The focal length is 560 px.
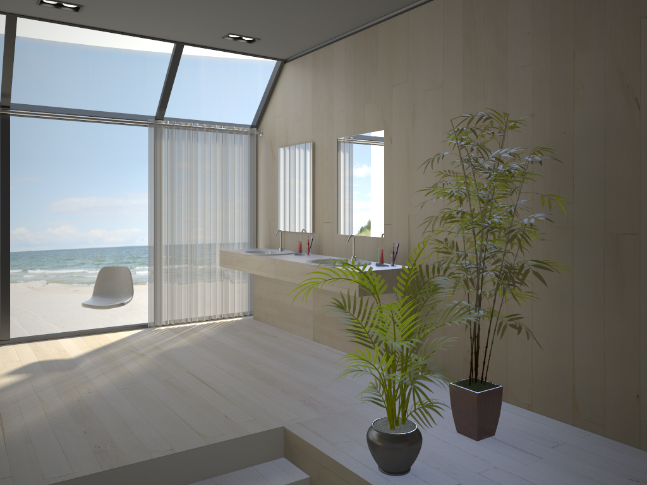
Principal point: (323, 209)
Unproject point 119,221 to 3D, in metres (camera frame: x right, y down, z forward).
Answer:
(-5.52, 0.35, 15.15)

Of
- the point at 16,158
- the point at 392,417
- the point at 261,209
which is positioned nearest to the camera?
the point at 392,417

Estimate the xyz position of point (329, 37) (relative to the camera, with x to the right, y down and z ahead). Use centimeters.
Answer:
(5, -154, 504)

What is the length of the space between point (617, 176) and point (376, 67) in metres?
2.21

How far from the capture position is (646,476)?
254 centimetres

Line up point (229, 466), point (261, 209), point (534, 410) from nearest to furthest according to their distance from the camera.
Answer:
1. point (229, 466)
2. point (534, 410)
3. point (261, 209)

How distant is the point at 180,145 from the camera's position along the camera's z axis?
573 centimetres

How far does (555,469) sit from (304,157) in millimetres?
3560

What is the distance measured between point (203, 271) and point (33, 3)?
2.92 m

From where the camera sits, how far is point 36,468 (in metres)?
2.61

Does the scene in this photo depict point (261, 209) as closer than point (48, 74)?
Yes

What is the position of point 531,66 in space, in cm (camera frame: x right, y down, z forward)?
(125, -86, 336)

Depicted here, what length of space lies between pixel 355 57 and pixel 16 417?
142 inches

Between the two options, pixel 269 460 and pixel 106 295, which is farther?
pixel 106 295

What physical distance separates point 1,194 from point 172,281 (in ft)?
5.72

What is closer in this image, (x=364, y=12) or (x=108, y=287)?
(x=364, y=12)

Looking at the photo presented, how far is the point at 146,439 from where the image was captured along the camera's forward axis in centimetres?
295

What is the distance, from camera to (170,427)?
310 cm

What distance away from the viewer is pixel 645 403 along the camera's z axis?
2.81 m

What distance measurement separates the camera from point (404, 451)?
8.13ft

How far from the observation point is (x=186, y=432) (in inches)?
120

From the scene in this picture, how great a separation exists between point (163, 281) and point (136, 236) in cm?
1026

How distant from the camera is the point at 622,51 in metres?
2.90
